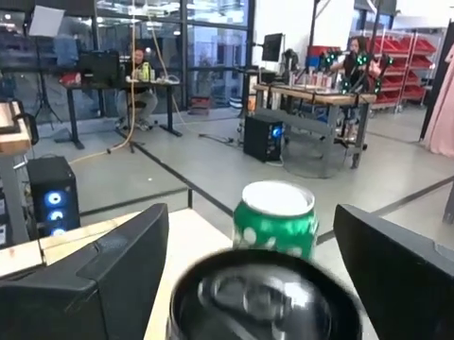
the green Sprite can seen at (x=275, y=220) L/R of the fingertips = right
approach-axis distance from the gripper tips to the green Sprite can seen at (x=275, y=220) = 0.089m
